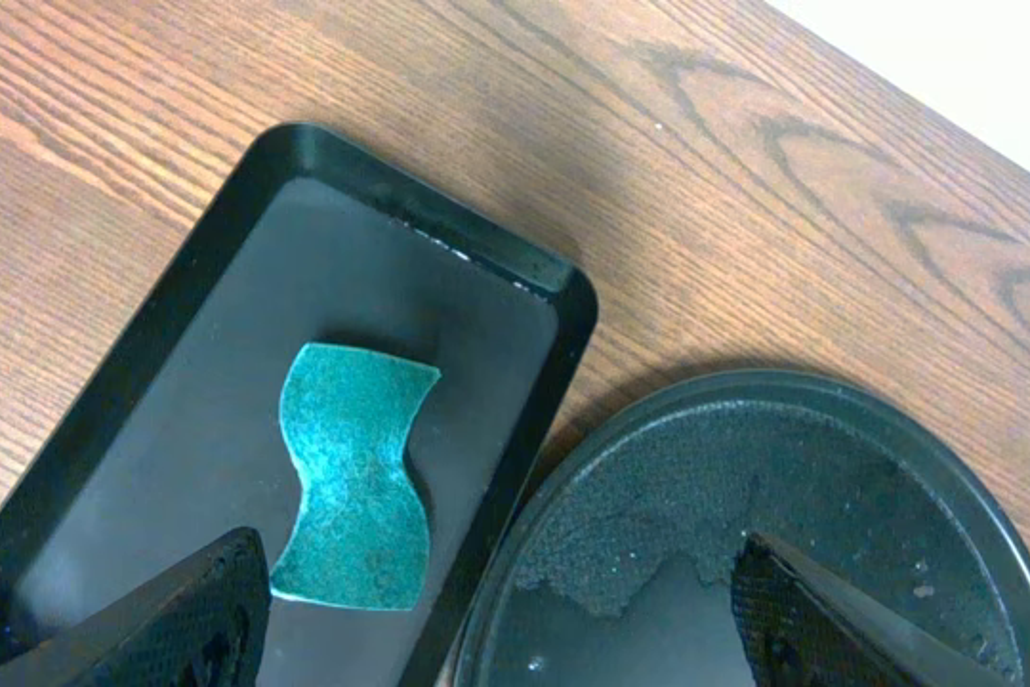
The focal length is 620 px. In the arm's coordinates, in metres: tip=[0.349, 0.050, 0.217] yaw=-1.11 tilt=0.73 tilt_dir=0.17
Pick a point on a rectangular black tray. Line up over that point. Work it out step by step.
Rectangular black tray: pixel (176, 384)
Going straight down, the gripper lands at: (392, 519)
Error right in the picture ≈ -0.103 m
Error up in the picture ≈ 0.061 m
Picture right, in the arm's axes = (cos(yaw), sin(yaw)) = (cos(-1.11), sin(-1.11)) = (0.445, -0.896)
Picture up, in the arm's axes = (-sin(yaw), cos(yaw)) = (0.896, 0.445)
Move = error right × picture right + error up × picture up = -0.103 × (0.445, -0.896) + 0.061 × (0.896, 0.445) = (0.009, 0.119) m
Target = tip + move = (0.349, 0.050) + (0.009, 0.119) = (0.358, 0.169) m
Distance to move = √(0.009² + 0.119²) = 0.119 m
Lined up before the move (within 0.02 m)? 0.119 ≥ 0.02, so no
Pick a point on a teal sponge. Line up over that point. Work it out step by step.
Teal sponge: pixel (355, 479)
Going straight down, the gripper lands at: (392, 519)
Error right in the picture ≈ -0.017 m
Error up in the picture ≈ 0.017 m
Picture right, in the arm's axes = (cos(yaw), sin(yaw)) = (cos(-1.11), sin(-1.11)) = (0.445, -0.896)
Picture up, in the arm's axes = (-sin(yaw), cos(yaw)) = (0.896, 0.445)
Move = error right × picture right + error up × picture up = -0.017 × (0.445, -0.896) + 0.017 × (0.896, 0.445) = (0.008, 0.023) m
Target = tip + move = (0.349, 0.050) + (0.008, 0.023) = (0.357, 0.073) m
Distance to move = √(0.008² + 0.023²) = 0.024 m
Lined up before the move (within 0.02 m)? 0.024 ≥ 0.02, so no
